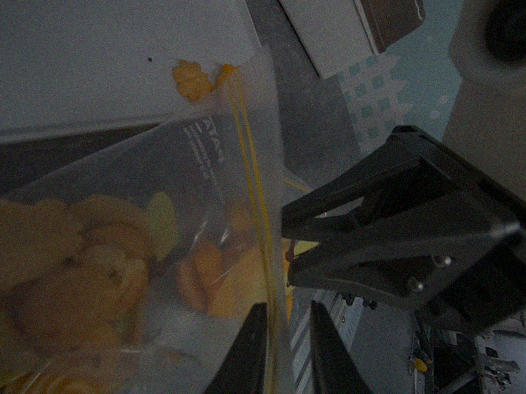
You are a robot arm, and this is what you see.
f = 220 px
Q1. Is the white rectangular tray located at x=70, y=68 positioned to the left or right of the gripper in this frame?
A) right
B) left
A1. B) left

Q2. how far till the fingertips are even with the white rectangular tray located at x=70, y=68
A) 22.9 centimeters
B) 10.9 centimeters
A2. B) 10.9 centimeters

